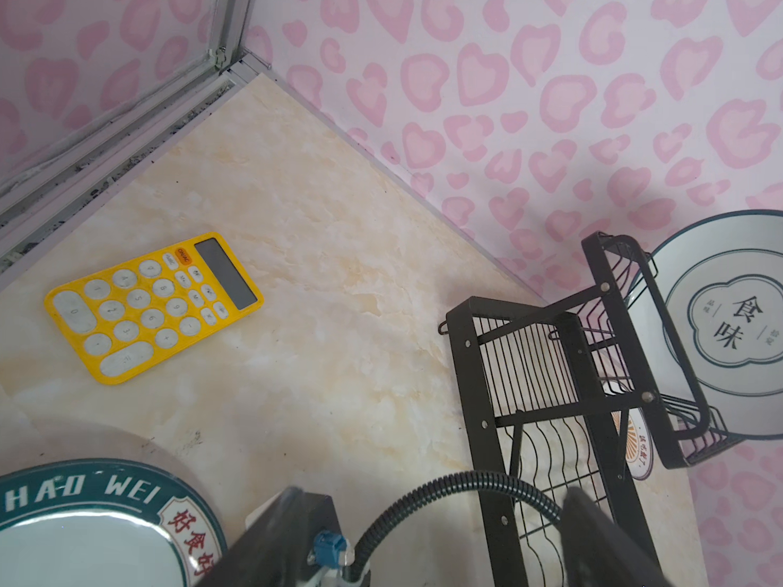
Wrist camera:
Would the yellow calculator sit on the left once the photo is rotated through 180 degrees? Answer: no
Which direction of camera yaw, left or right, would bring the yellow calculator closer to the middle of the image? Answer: left
